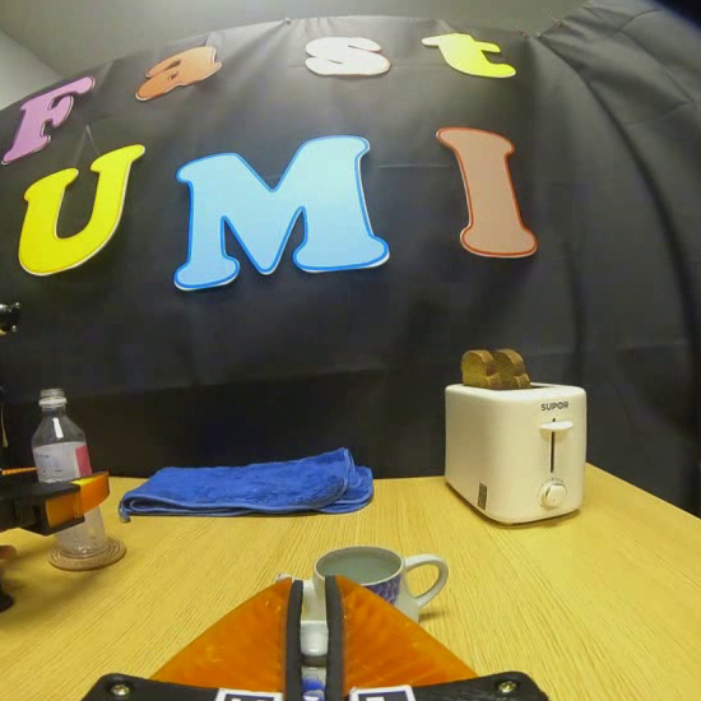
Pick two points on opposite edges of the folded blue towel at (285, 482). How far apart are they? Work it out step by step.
Actual size ≈ 34.6 cm
Edge pixels: (133, 488), (373, 479)
Apparent size = √((373 - 133)² + (488 - 479)²) = 240 px
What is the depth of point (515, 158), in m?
0.554
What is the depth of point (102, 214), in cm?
60.5
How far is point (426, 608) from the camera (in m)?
0.267
